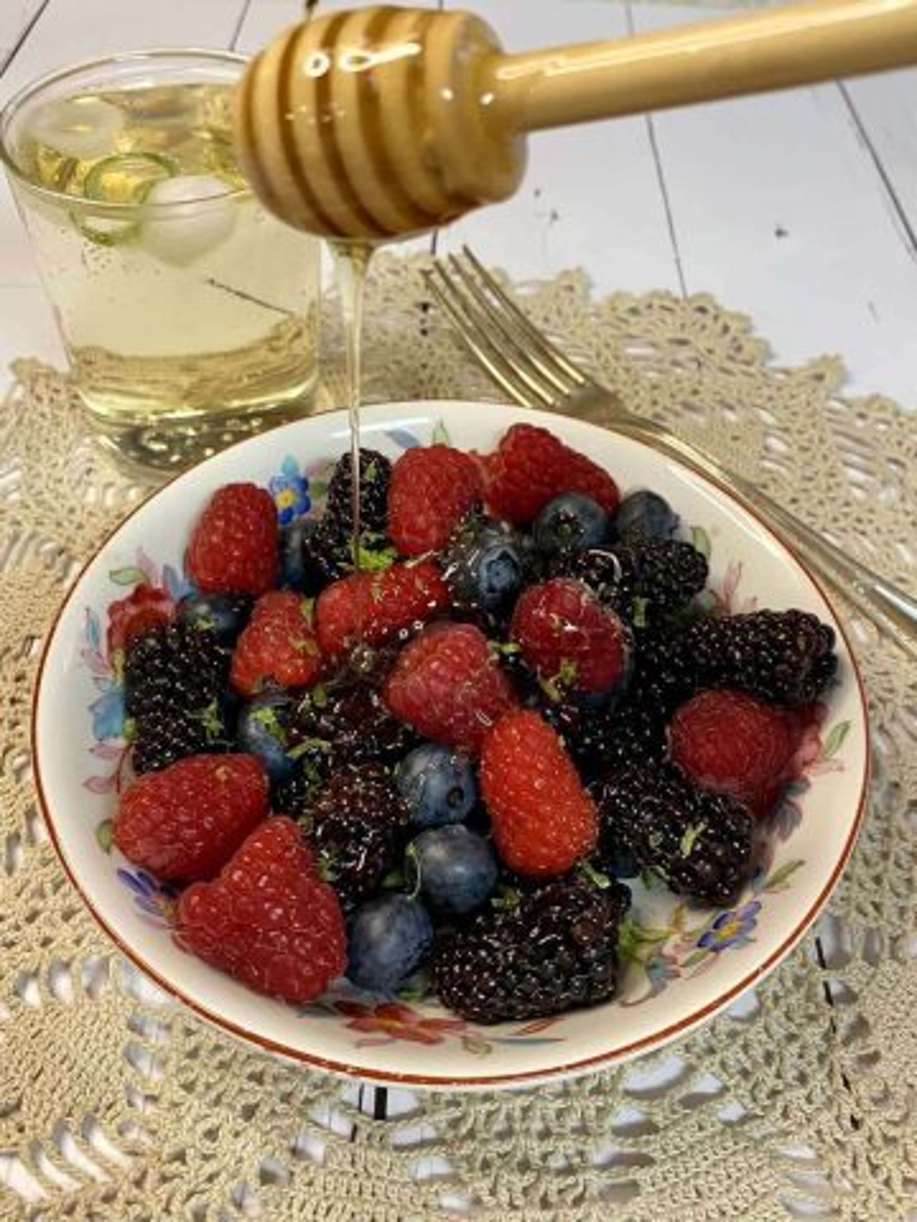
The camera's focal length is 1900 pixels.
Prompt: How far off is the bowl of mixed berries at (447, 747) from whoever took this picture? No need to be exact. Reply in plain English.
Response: The camera is separated from the bowl of mixed berries at (447, 747) by 34 centimeters.

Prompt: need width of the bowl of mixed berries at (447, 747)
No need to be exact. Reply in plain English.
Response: To fit around the bowl of mixed berries at (447, 747), the fingers should spread 15 centimeters.

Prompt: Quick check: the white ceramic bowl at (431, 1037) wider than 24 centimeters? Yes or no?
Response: No.

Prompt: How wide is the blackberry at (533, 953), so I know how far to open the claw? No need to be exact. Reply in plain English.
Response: From the image, the width of the blackberry at (533, 953) is estimated at 2 centimeters.

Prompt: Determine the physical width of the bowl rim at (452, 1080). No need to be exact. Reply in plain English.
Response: In reality, the bowl rim at (452, 1080) is 13 centimeters wide.

